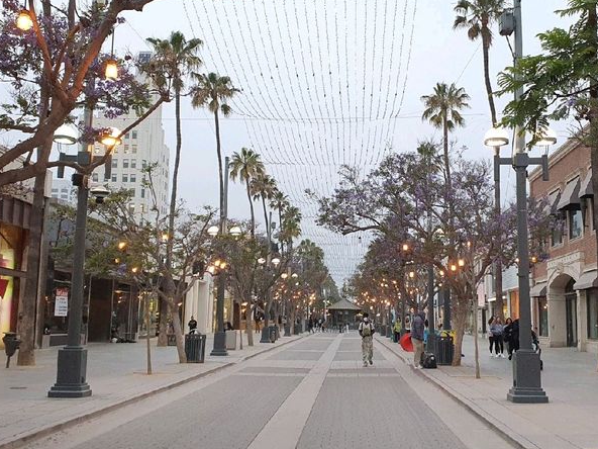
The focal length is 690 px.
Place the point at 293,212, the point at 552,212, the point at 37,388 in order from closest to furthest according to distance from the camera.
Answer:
the point at 37,388 < the point at 552,212 < the point at 293,212

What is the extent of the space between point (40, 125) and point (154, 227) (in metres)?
12.5

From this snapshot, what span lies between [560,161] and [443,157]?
48.8 feet

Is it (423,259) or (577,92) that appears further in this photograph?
(423,259)

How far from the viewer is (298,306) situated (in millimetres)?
77242

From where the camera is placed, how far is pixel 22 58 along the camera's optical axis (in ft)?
38.0

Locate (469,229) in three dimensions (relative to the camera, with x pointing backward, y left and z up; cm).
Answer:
(-2133, -524, -14)

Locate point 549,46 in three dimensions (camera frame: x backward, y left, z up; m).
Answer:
(-6.44, -2.32, 1.65)

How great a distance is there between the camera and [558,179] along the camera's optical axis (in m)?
37.7

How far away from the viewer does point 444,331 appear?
24.9 m

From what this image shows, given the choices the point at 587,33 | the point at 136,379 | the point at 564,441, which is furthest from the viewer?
the point at 136,379

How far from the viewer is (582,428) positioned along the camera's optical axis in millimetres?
10509

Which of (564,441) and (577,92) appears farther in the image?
(564,441)

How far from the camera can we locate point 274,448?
30.6ft

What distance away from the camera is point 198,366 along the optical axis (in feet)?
74.6

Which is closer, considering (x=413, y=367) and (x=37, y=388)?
(x=37, y=388)

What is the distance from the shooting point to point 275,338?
46.3 metres

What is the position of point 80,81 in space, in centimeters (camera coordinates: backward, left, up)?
(-902, 285, 186)

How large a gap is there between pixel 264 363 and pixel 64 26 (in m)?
17.7

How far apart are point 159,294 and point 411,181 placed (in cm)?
906

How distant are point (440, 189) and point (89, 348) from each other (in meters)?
19.8

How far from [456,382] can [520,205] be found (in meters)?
5.67

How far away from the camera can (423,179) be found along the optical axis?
2272cm
